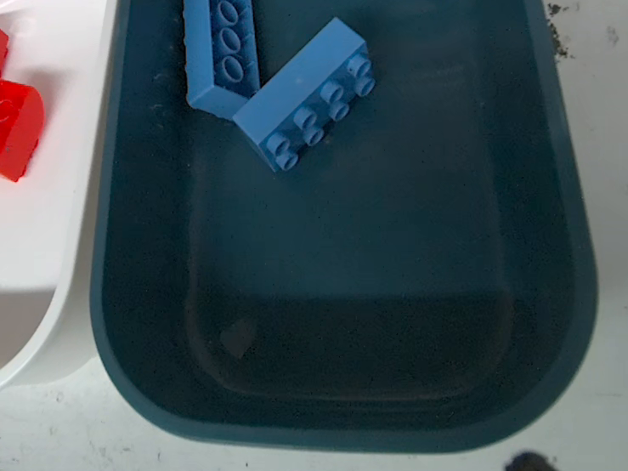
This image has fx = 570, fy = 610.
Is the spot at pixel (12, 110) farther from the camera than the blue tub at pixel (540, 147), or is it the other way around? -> the spot at pixel (12, 110)
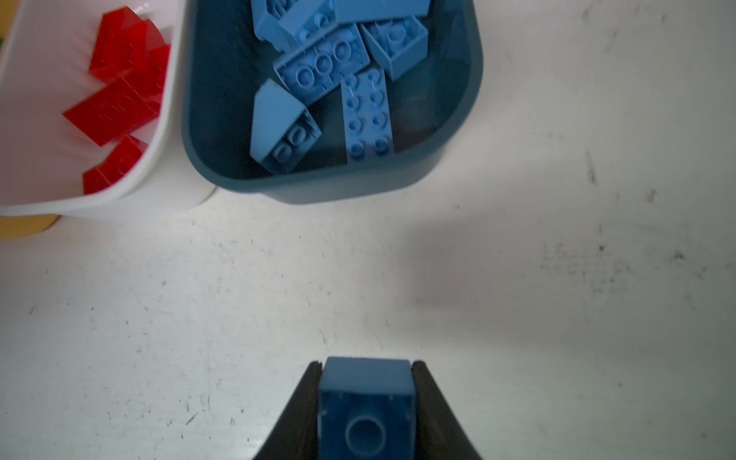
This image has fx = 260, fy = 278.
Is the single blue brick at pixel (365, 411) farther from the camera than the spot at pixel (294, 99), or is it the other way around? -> the spot at pixel (294, 99)
